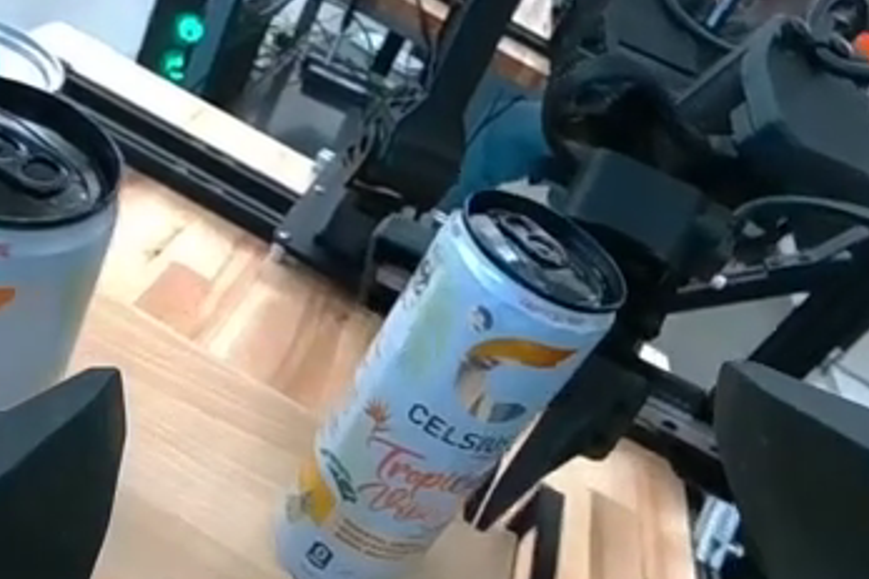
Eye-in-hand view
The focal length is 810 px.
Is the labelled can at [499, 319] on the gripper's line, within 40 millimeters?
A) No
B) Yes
A
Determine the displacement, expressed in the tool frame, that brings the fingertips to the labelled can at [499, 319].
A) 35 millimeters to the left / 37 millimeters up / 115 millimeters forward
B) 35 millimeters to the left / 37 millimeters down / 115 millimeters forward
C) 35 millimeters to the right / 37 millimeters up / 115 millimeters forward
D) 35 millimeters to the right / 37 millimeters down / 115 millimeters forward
D
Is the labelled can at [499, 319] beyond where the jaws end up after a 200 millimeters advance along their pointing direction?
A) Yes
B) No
B
